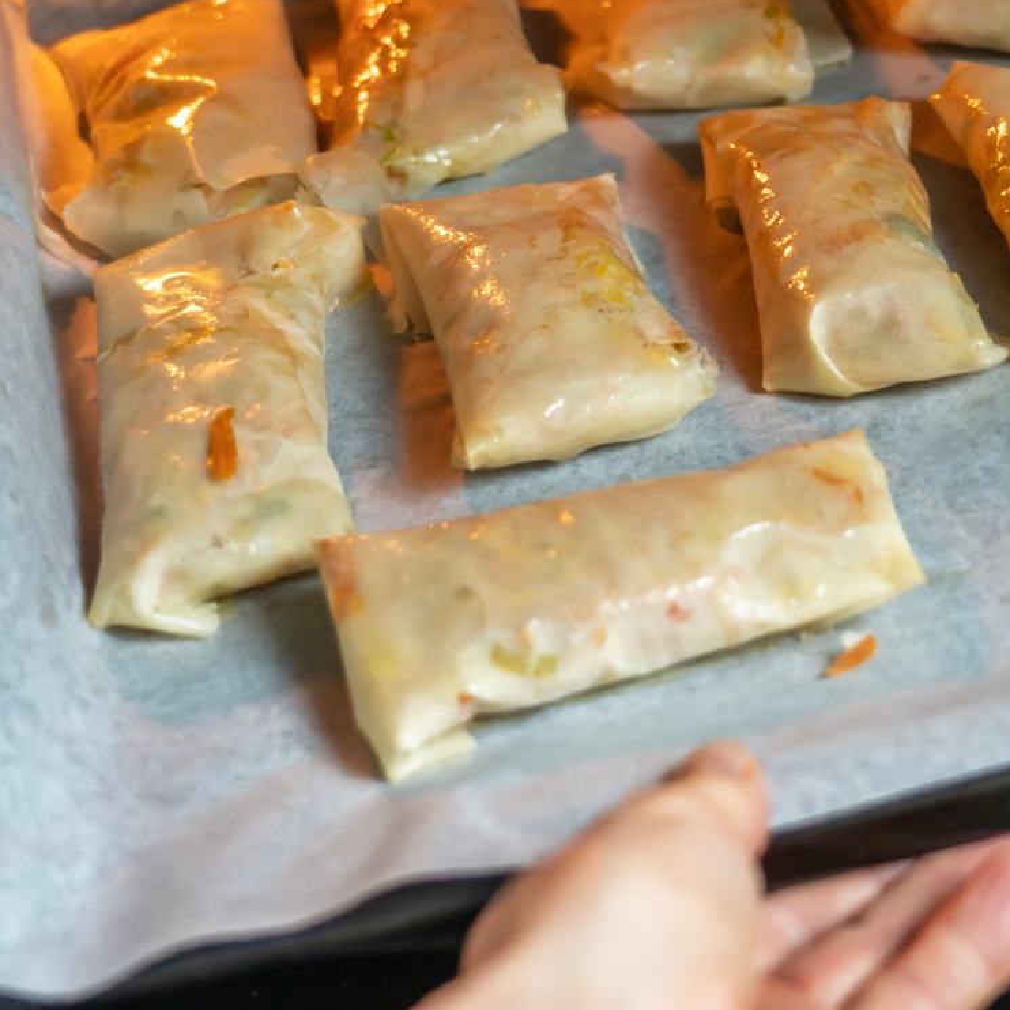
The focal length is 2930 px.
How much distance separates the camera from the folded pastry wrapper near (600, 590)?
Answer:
About 21.2 in.
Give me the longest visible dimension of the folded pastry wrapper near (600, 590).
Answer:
Somewhere around 4.1 in.
